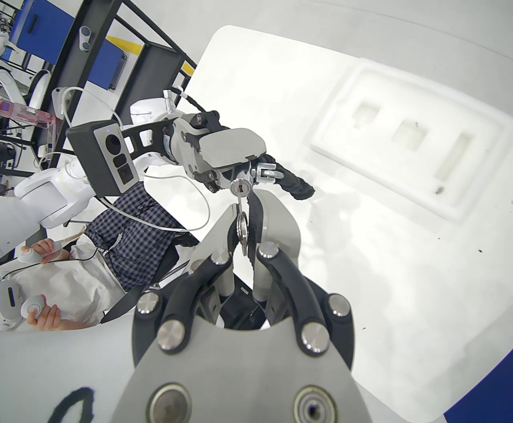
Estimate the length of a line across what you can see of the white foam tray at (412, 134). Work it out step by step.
Physical size ≈ 21.5 cm
Edge pixels: (387, 187), (440, 85)
Size in the image = √((440 - 387)² + (187 - 85)²) = 115 px
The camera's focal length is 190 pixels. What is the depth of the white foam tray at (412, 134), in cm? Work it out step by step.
Depth = focal length · physical size / size in the image = 190 · 21.5 / 115 = 35.5 cm
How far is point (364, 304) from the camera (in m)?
0.394
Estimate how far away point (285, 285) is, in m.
0.070
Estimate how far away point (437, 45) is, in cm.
80.5
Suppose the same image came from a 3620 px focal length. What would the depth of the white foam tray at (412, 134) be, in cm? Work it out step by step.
Depth = focal length · physical size / size in the image = 3620 · 21.5 / 115 = 676.8 cm
